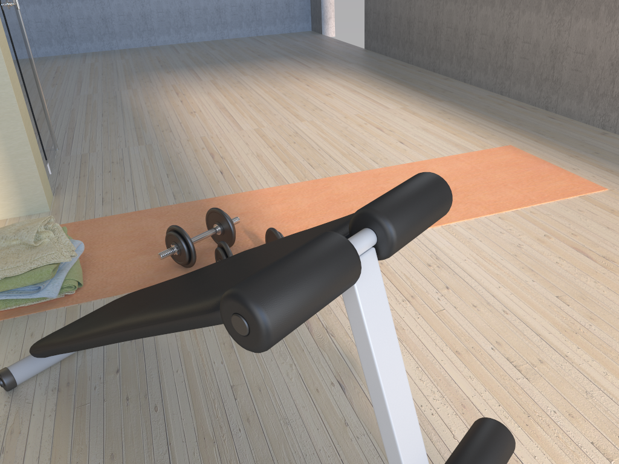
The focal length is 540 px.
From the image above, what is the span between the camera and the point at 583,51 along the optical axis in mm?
3343

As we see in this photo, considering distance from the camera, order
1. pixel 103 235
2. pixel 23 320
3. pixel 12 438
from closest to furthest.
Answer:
pixel 12 438 < pixel 23 320 < pixel 103 235

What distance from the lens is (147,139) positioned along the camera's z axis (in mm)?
3571

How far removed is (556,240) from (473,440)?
1.42m

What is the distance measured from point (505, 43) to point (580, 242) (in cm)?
241

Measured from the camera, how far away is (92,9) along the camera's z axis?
688 cm

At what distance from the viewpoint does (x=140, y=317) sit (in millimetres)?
912

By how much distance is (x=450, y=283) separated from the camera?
1905mm

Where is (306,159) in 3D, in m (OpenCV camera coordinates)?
(-0.02, -0.42, 3.10)

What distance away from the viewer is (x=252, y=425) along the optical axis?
138 cm

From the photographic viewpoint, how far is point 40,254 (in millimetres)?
1900

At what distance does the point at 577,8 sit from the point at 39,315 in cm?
342

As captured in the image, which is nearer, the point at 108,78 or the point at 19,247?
the point at 19,247

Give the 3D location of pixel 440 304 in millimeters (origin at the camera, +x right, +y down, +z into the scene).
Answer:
(441, 242, 1799)

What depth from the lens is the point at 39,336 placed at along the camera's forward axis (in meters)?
1.74

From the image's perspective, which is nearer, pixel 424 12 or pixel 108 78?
pixel 424 12

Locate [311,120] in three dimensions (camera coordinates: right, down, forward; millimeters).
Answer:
(15, -788, 3790)

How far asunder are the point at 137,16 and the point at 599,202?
647cm

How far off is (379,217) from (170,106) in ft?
12.9

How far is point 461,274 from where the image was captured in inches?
76.9

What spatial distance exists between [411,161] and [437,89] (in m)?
1.68

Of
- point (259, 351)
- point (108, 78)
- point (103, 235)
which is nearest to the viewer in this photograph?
point (259, 351)
